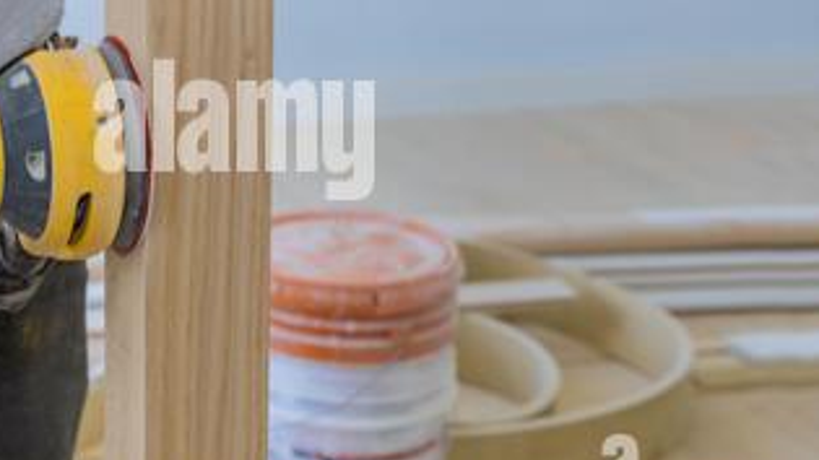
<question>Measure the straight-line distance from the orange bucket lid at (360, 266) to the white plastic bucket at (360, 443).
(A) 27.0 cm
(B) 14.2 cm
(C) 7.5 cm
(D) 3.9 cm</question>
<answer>A</answer>
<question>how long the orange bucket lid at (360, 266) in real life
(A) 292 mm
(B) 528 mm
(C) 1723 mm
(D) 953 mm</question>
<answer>A</answer>
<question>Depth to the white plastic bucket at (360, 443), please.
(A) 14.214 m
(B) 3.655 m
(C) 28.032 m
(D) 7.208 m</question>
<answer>B</answer>
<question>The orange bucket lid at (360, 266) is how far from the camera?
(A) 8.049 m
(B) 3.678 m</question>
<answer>B</answer>
